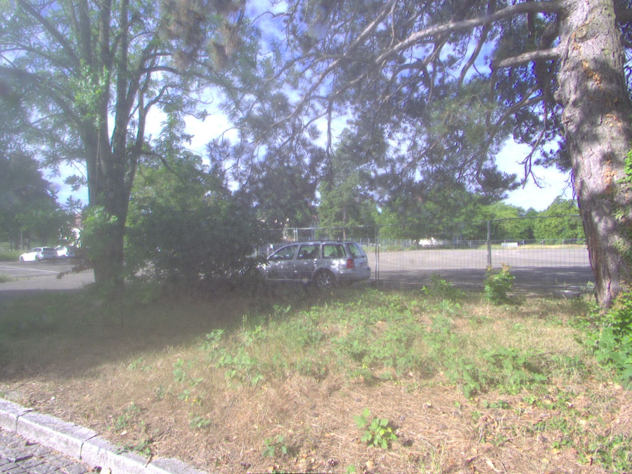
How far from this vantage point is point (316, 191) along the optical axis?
34.1 ft

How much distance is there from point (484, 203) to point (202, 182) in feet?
28.7

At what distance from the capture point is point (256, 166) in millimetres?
8876

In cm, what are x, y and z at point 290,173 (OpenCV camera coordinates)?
(-58, -134, 852)

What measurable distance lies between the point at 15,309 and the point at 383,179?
35.3 feet

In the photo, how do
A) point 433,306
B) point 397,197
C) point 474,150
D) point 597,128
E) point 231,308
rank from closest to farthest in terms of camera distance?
point 597,128, point 433,306, point 231,308, point 474,150, point 397,197

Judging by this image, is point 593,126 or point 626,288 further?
point 593,126

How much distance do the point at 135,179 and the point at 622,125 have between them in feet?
30.6

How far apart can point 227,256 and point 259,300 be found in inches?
68.0

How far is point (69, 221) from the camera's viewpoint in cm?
496

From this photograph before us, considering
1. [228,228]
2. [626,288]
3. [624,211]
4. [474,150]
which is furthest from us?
[474,150]

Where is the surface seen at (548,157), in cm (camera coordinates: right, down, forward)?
(666, -218, 1161)

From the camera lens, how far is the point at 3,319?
19.6ft

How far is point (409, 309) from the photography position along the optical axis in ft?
21.3

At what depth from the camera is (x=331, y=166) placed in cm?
928

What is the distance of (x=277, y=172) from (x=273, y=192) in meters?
0.45

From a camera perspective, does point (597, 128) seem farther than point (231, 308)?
No

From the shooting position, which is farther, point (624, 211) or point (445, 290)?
point (445, 290)

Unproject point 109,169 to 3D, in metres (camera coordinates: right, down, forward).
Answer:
(-3.95, -1.24, 7.21)

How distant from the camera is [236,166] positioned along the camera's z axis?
8055 millimetres

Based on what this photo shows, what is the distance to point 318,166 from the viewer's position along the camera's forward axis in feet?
29.0

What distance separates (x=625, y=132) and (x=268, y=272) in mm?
8517

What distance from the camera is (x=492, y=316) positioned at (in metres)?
6.55
